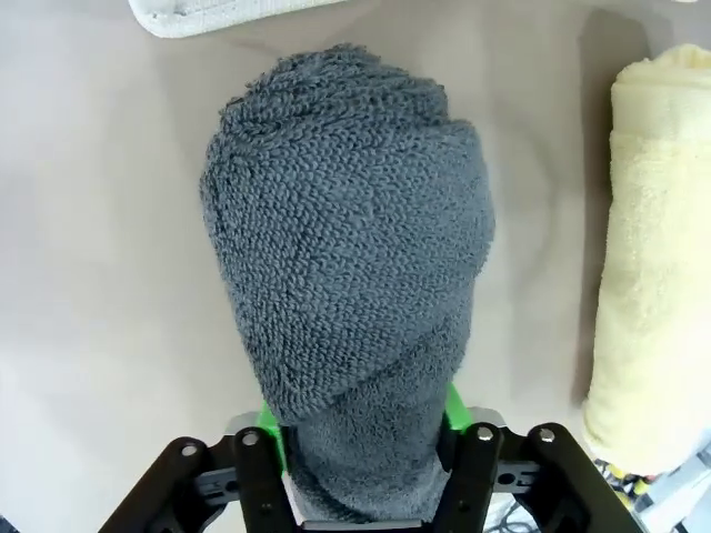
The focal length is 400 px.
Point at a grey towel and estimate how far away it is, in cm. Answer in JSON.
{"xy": [350, 268], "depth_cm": 8.7}
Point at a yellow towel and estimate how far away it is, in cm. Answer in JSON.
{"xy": [650, 255], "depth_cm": 13.3}
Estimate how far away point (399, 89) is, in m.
0.086
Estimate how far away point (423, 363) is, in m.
0.100
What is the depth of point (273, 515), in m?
0.076
